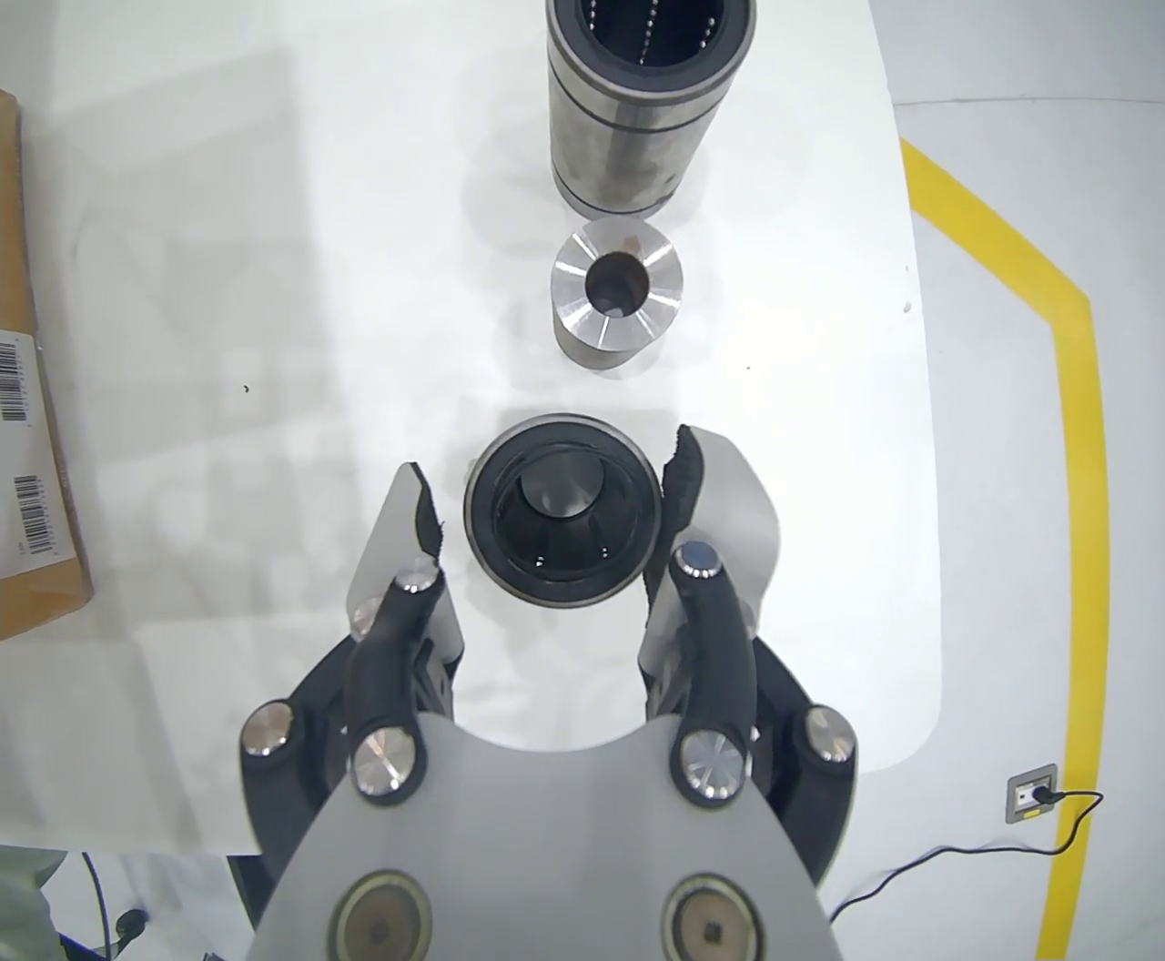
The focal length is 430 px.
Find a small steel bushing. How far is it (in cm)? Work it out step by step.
Position in the image: (615, 304)
Edges: (551, 293), (682, 293)
Size in the image = 682 − 551 = 131 px
Actual size ≈ 3.7 cm
Distance from the camera = focal length × actual size / size in the image = 430 × 3.7 / 131 = 12.1 cm
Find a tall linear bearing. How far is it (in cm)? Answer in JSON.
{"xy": [645, 100], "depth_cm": 9.7}
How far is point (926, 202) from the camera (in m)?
0.698
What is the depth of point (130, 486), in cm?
17.9
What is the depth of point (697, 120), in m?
0.109
